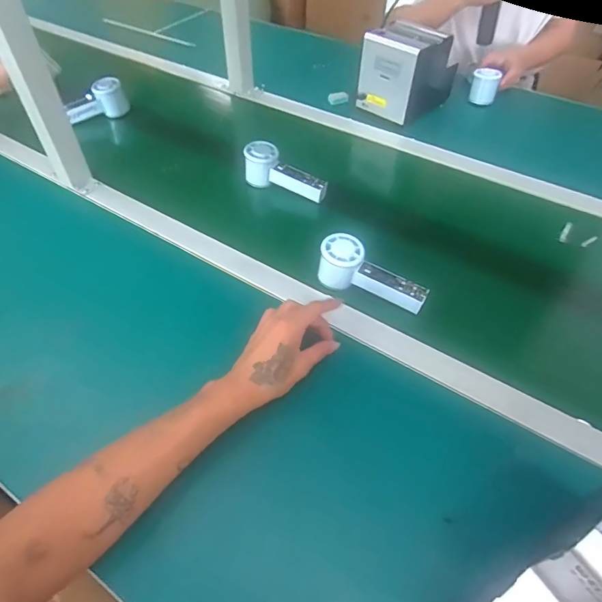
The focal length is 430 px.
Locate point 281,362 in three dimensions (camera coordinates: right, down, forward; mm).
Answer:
(-21, 65, 459)

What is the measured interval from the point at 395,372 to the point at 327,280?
0.155 m

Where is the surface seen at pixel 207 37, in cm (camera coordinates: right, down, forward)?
(-28.4, -80.3, 131.6)

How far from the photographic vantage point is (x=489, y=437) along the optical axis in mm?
473

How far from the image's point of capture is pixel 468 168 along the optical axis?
82.9 cm

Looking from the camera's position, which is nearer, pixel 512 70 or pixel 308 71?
pixel 512 70

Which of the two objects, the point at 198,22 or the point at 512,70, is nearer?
the point at 512,70

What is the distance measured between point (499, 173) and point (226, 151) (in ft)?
2.049

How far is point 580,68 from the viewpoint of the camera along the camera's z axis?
1.985 meters

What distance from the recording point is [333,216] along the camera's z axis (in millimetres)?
1105

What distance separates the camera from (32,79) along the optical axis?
62.3cm

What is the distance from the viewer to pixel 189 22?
4.229ft

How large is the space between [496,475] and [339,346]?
0.217 m

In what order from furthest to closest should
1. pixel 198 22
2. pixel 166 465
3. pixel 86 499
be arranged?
pixel 198 22 > pixel 166 465 > pixel 86 499

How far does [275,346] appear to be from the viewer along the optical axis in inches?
17.97

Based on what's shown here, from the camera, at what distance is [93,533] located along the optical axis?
35.1cm

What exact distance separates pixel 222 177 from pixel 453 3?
2.023 feet

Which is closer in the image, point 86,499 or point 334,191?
point 86,499

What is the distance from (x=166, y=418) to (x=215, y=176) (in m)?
0.781

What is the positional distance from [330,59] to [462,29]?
0.317m

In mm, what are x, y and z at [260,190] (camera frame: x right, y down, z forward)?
(-71, -195, 758)

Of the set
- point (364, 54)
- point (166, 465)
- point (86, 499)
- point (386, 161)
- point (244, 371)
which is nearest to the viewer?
point (86, 499)

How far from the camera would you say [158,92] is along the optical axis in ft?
4.648
